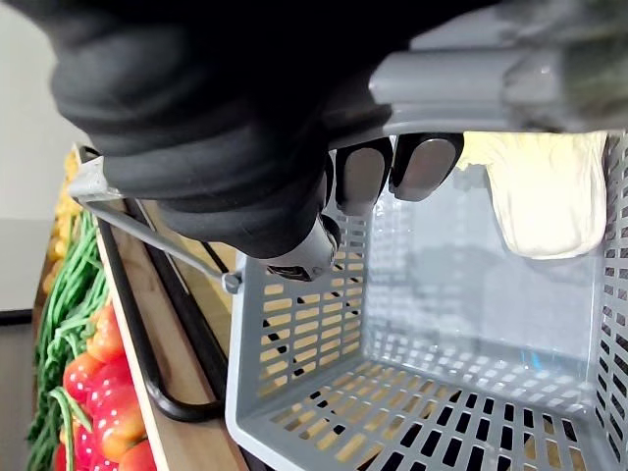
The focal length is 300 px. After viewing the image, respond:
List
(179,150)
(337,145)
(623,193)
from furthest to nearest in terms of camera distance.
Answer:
(623,193)
(337,145)
(179,150)

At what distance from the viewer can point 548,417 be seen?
24.5 centimetres

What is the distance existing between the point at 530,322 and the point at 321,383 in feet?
0.697

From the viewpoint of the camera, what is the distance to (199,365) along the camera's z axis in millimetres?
408

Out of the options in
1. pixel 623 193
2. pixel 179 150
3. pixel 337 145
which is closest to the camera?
pixel 179 150

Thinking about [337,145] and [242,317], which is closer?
[337,145]

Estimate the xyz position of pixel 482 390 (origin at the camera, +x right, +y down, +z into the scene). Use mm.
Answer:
(170, 138, 285)

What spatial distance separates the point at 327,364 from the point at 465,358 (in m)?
0.144

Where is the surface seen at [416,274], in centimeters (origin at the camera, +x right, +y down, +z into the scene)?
(13.0, 3.2, 34.7)

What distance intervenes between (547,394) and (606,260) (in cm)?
12.6

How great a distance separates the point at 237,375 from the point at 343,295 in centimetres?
15.6

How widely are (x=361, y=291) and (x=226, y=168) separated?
34.7cm

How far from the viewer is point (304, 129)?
0.060 m

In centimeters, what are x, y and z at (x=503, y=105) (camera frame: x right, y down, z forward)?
(4.2, -3.0, 6.3)

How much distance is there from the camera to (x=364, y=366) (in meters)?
0.335

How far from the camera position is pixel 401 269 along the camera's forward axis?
36.0 cm

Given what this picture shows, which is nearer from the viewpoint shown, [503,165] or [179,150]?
[179,150]

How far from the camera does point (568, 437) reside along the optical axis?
0.228 m

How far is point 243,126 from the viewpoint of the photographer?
0.171ft

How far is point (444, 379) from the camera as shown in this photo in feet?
0.999

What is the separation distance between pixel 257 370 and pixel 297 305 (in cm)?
7.1

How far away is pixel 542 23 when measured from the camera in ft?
0.166

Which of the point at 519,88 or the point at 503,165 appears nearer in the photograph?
the point at 519,88
